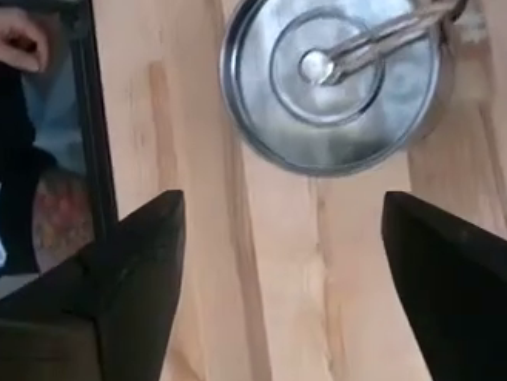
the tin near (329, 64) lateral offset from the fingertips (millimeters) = 17 right
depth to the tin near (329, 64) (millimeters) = 166
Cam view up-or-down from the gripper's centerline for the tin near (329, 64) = up
